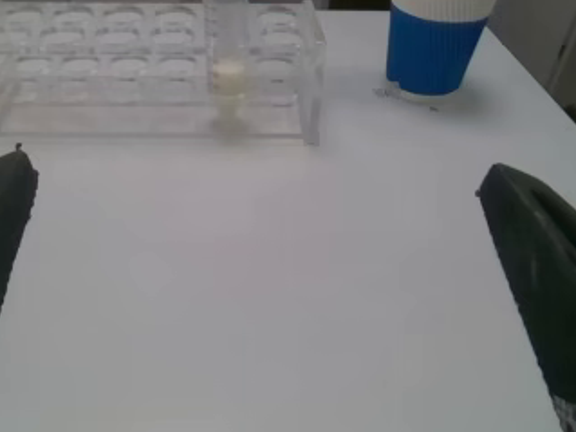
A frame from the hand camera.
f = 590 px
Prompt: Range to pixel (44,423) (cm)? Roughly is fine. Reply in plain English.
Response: The estimated depth of pixel (44,423) from the camera is 24cm.

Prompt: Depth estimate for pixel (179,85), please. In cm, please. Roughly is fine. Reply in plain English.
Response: The range from the camera to pixel (179,85) is 40cm.

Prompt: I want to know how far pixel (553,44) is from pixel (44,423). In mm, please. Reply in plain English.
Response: As the crow flies, pixel (553,44) to pixel (44,423) is 1673mm.

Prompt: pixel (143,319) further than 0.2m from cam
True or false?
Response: true

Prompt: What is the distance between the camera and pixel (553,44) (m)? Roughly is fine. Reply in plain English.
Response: The z-distance from the camera to pixel (553,44) is 1.62m.

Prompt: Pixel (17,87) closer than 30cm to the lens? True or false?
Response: false

